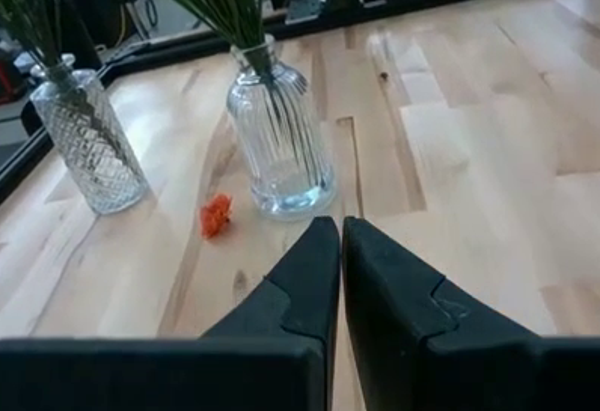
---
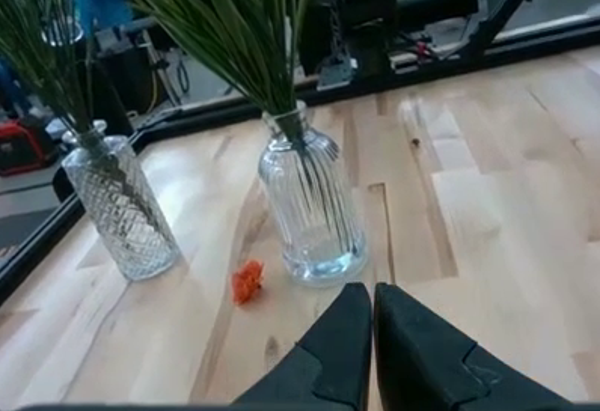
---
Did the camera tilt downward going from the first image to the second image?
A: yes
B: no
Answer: B
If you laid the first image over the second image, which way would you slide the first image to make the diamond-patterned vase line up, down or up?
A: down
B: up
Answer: A
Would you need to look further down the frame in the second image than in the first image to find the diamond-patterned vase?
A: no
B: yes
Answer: B
